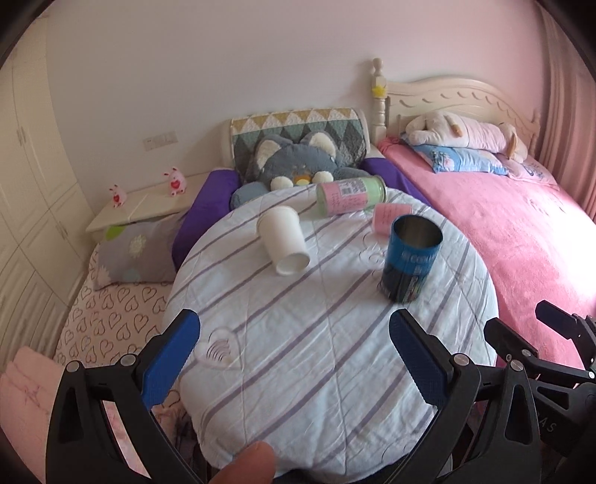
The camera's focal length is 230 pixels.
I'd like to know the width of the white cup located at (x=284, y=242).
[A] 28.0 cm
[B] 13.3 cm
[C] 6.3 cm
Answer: [C]
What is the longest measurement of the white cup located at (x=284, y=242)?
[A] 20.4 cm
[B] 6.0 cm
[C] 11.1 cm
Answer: [C]
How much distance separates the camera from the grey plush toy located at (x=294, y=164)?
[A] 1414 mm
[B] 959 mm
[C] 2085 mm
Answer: [B]
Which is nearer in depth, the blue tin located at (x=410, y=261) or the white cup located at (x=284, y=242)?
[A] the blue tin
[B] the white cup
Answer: [A]
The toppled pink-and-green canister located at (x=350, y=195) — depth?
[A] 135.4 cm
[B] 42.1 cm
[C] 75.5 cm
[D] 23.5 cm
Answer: [B]
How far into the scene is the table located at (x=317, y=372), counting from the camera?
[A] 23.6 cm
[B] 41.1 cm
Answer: [A]
